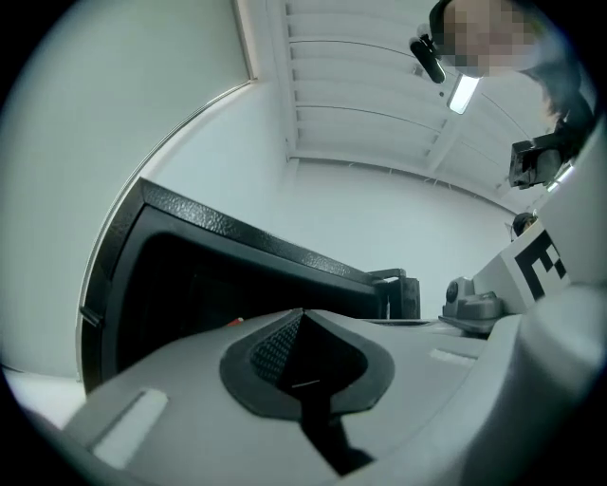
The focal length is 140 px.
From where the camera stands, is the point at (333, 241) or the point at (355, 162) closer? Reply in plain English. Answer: That's the point at (333, 241).
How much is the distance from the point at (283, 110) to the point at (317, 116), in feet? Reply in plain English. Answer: Looks like 1.4 feet.
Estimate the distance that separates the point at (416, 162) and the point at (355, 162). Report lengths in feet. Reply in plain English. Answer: ~3.2 feet
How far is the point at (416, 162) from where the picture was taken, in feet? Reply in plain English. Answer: 5.3 feet, roughly.
